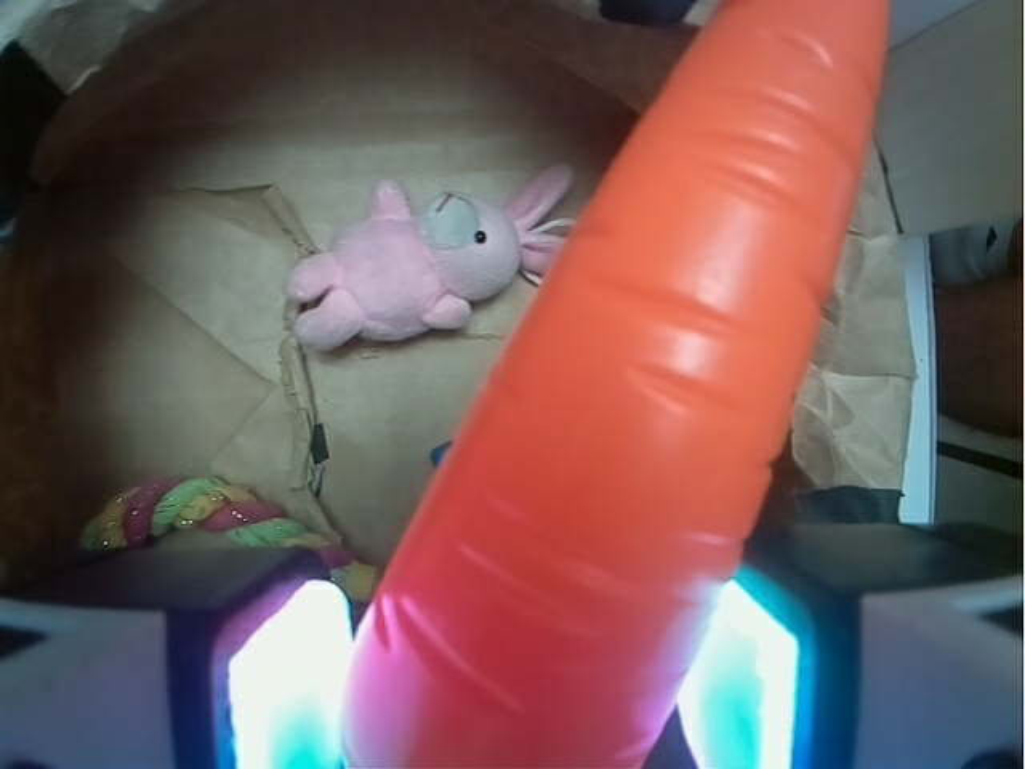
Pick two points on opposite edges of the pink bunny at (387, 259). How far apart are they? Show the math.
Actual span ~ 9.7 cm
Edge pixels: (292, 274), (558, 235)
Span in pixels = sqrt((558 - 292)**2 + (274 - 235)**2) = 269 px
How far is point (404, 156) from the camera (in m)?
0.192
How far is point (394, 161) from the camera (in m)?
0.191
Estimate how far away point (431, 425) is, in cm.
20.2
